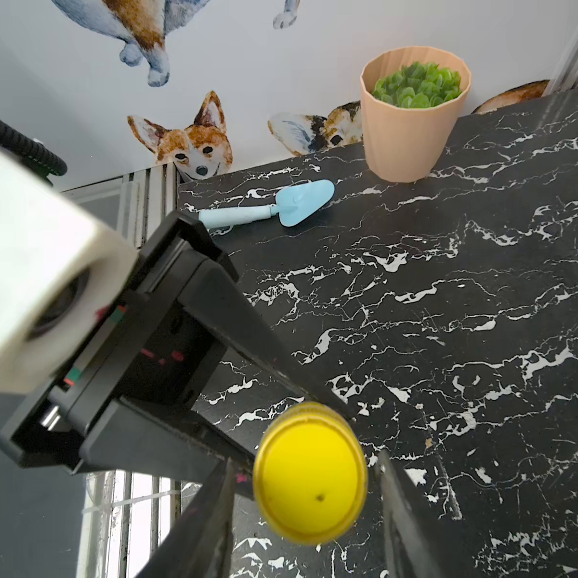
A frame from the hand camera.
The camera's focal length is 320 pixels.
Would you say the peach ribbed pot at (x=413, y=150) is less than 17 cm from the gripper's fingertips? (yes/no)
Answer:
No
Give the straight-line distance between the green succulent at (x=416, y=85) and the tool tip. (in centimeters) Round it. Digits only.
Answer:
43
